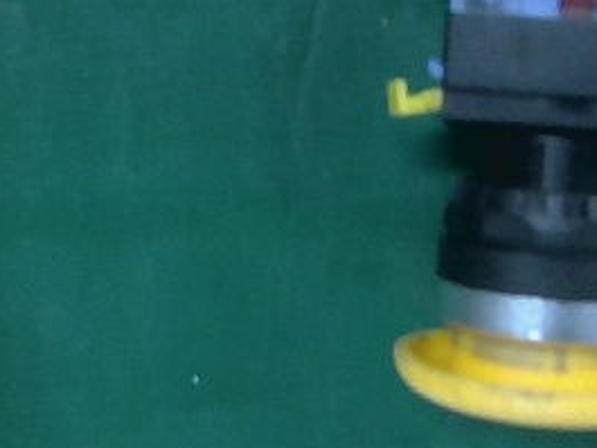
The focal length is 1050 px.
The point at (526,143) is 1.8 cm above the table.
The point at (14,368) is 0.0 cm above the table.
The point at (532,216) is 2.2 cm above the table.
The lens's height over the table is 15.5 cm.
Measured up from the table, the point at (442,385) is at 1.7 cm.
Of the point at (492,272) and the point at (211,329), the point at (492,272) is higher.
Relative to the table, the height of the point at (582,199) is 2.0 cm.
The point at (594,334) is 2.3 cm above the table.
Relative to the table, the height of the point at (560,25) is 1.8 cm.
